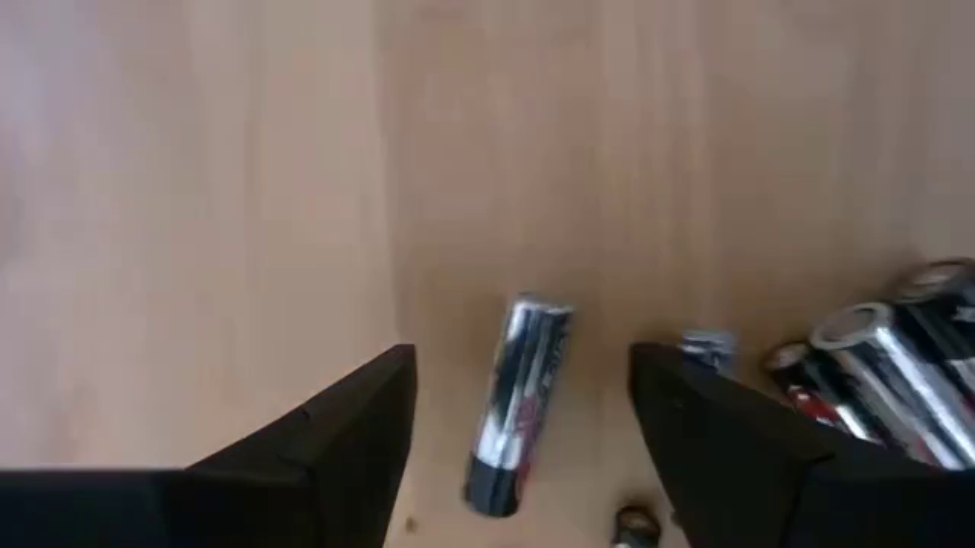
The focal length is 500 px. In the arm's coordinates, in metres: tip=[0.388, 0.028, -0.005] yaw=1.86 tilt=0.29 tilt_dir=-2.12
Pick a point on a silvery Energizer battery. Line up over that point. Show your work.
Silvery Energizer battery: pixel (537, 324)
Where the gripper would land: (537, 364)
Error right in the picture ≈ 0.000 m
Error up in the picture ≈ 0.010 m
Picture right, in the arm's axes = (cos(yaw), sin(yaw)) = (cos(1.86), sin(1.86)) = (-0.285, 0.958)
Picture up, in the arm's axes = (-sin(yaw), cos(yaw)) = (-0.958, -0.285)
Move = error right × picture right + error up × picture up = 0.000 × (-0.285, 0.958) + 0.010 × (-0.958, -0.285) = (-0.010, -0.003) m
New position = tip + move = (0.388, 0.028) + (-0.010, -0.003) = (0.378, 0.025) m
Distance to move = √((-0.010)² + (-0.003)²) = 0.010 m
Lined up before the move (within 0.02 m)? 0.010 < 0.02, so yes
